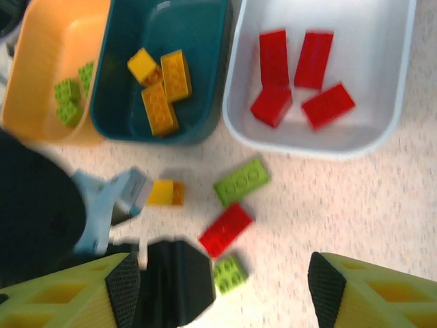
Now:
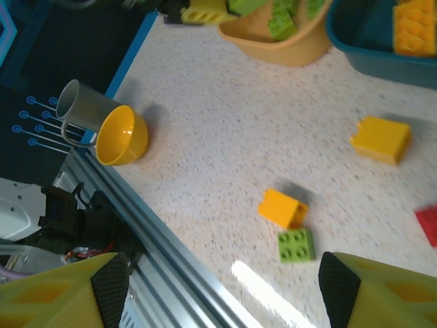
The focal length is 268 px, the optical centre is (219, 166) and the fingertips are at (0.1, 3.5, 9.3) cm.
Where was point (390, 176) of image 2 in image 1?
[181, 215]
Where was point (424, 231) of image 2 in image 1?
[206, 249]
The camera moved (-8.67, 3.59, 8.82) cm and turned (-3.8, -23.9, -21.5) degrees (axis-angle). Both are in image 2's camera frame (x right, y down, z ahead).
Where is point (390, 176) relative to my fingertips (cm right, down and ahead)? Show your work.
In image 1: (181, 215)
Lens distortion: small
Without the rotation = (181, 215) rotated by (3.8, 23.9, 21.5) degrees = (280, 201)
Shift in x = 280 - 390 = -110 px
Pixels from centre = 280 - 219 = 61 px
Depth = (focal length * move right - pixels from centre * move ahead) / shift = (268 * (-8.67) - 61 * 8.82) / (-110) = (-2323.56 - 538.02) / (-110) = -2861.58 / (-110) = 26.0 cm
Right of the camera ≈ 16.8 cm
Down from the camera ≈ 1.0 cm
Offset = (right, down, depth) - fingertips = (16.8, 1.0, 26.0) - (0.1, 3.5, 9.3) = (16.7, -2.5, 16.7) cm
Would the fingertips close on that exact spot? no
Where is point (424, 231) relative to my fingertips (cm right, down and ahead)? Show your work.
In image 1: (206, 249)
Lens distortion: small
Without the rotation = (206, 249) rotated by (3.8, 23.9, 21.5) degrees = (291, 244)
Shift in x = 291 - 424 = -133 px
Pixels from centre = 291 - 219 = 72 px
Depth = (focal length * move right - pixels from centre * move ahead) / shift = (268 * (-8.67) - 72 * 8.82) / (-133) = (-2323.56 - 635.04) / (-133) = -2958.6 / (-133) = 22.2 cm
Right of the camera ≈ 17.2 cm
Down from the camera ≈ 5.5 cm
Offset = (right, down, depth) - fingertips = (17.2, 5.5, 22.2) - (0.1, 3.5, 9.3) = (17.1, 2.0, 12.9) cm
Would the fingertips close on that exact spot? no
